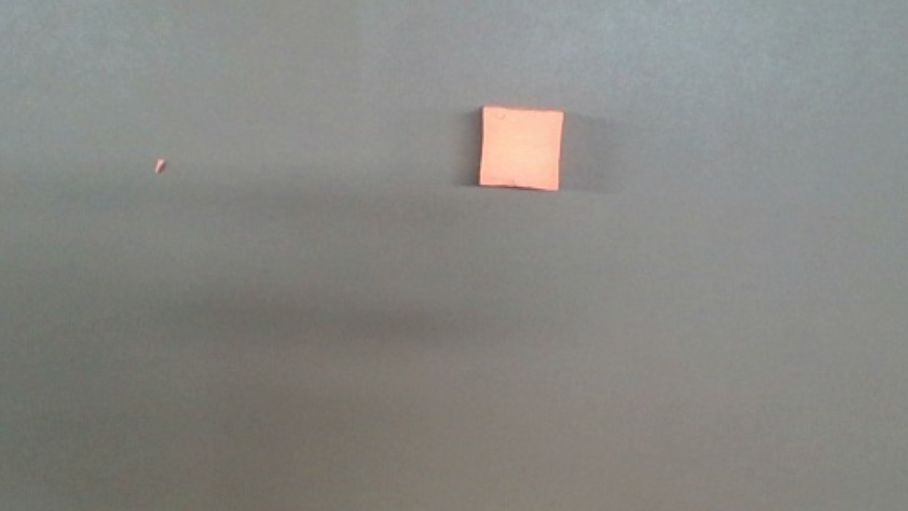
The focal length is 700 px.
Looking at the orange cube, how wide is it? 6.0cm
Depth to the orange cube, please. 54.1cm
